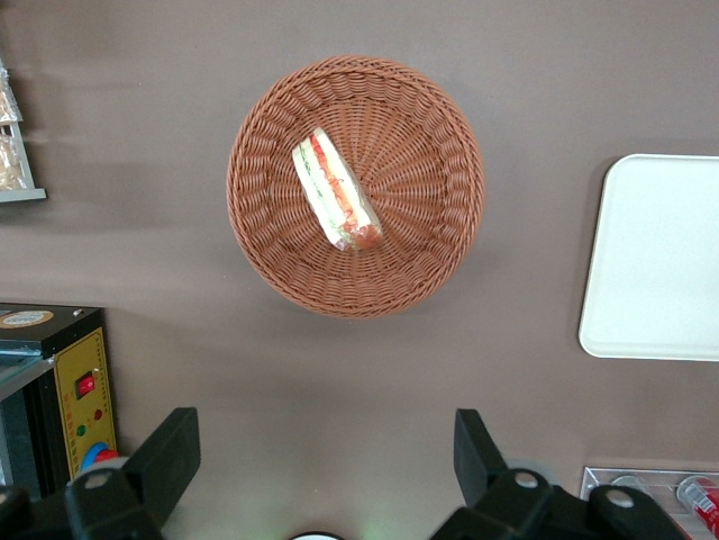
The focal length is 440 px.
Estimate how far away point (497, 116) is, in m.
0.522
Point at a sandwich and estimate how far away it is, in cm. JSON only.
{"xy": [335, 191], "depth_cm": 45.3}
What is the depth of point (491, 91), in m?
0.515
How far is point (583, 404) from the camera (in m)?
0.616
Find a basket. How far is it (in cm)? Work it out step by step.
Location: (438, 135)
Endpoints: (356, 56), (356, 317)
Span in pixels = 317 − 56 = 261 px
True span ≈ 29.2 cm
Depth = focal length × true span / span in pixels = 440 × 29.2 / 261 = 49.2 cm
